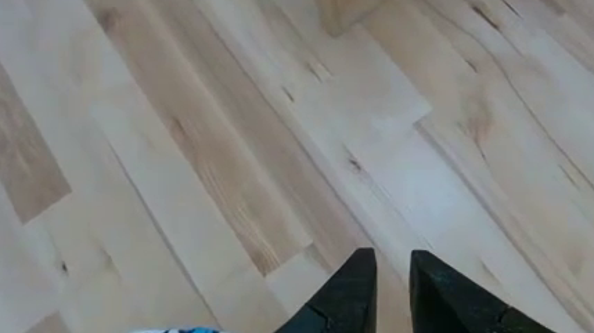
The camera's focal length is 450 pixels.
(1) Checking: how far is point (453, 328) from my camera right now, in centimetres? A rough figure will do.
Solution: 7 cm
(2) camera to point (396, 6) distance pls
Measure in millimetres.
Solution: 370 mm
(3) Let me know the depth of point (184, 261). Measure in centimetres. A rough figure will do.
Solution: 34 cm
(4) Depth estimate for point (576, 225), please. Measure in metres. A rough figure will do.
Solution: 0.29 m
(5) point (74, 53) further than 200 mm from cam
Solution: Yes
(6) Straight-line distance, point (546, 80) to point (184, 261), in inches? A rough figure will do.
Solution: 12 in
